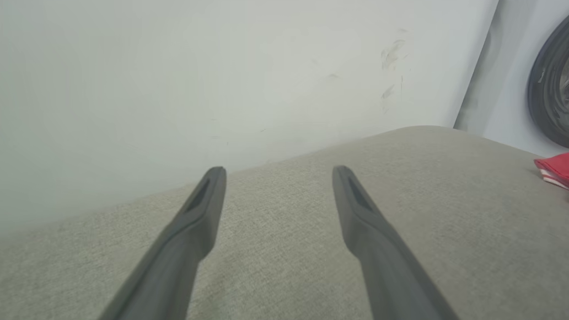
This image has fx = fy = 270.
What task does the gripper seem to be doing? No clear task can be made out, as the open gripper is holding nothing above a mostly bare surface.
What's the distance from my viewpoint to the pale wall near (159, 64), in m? Its depth is about 0.347m.
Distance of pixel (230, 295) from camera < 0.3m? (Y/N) Y
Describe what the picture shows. Two dark gripper fingers reach over a greyish-beige textured surface beside a pale, scuffed wall, with a red and white item and part of a dark round object at the right.
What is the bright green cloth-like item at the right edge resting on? The item at the right edge is red and white, not green, and it rests on the greyish-beige surface.
